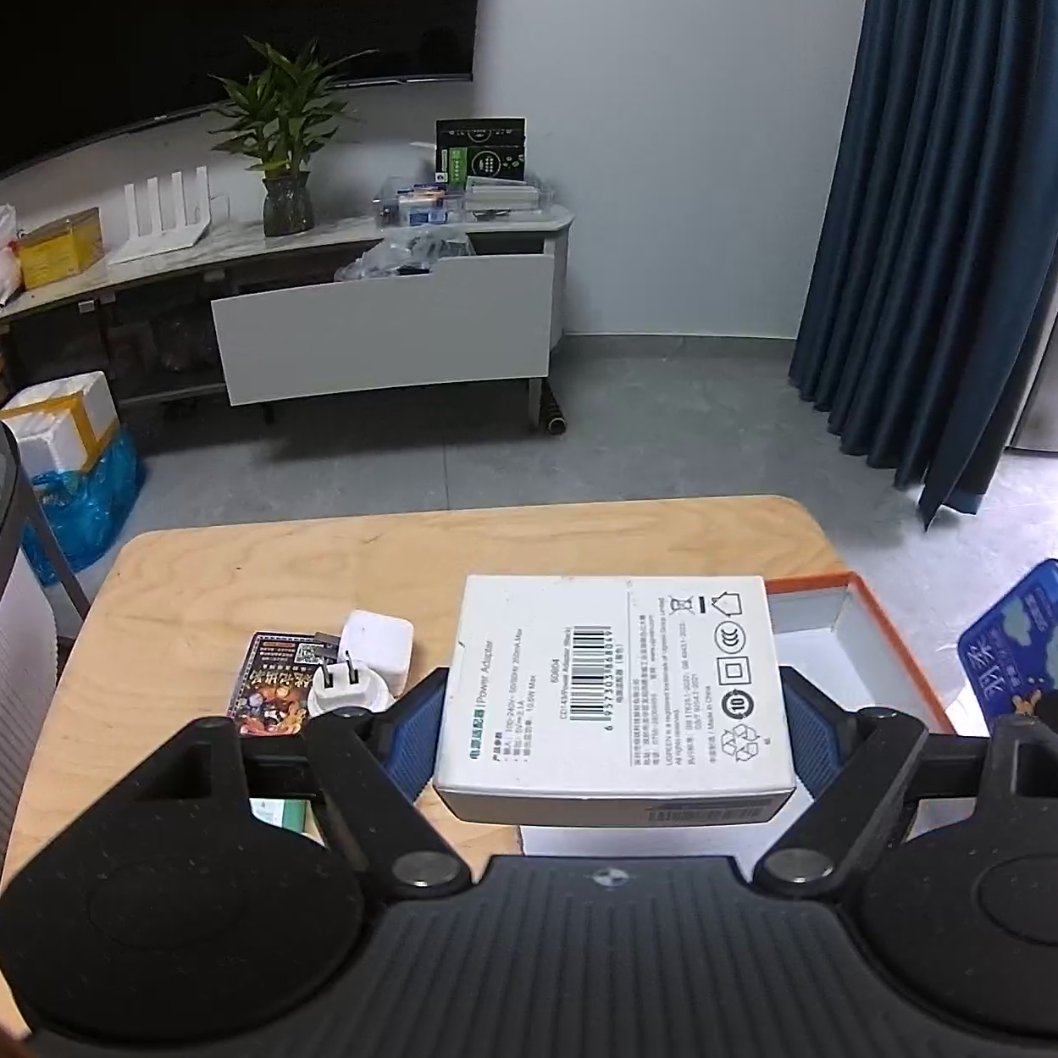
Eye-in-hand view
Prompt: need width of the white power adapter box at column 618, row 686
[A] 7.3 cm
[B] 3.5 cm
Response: [A] 7.3 cm

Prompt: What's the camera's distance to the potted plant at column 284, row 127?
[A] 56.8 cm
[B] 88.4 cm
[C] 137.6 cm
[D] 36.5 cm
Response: [B] 88.4 cm

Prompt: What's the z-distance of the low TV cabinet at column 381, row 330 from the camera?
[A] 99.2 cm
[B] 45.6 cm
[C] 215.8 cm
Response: [A] 99.2 cm

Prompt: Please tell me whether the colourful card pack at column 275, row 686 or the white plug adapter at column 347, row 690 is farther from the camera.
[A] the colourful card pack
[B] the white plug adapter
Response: [A] the colourful card pack

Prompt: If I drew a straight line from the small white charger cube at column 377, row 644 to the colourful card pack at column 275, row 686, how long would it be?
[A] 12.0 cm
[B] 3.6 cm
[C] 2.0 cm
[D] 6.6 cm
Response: [D] 6.6 cm

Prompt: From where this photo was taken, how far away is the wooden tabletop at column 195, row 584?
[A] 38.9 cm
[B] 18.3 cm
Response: [A] 38.9 cm

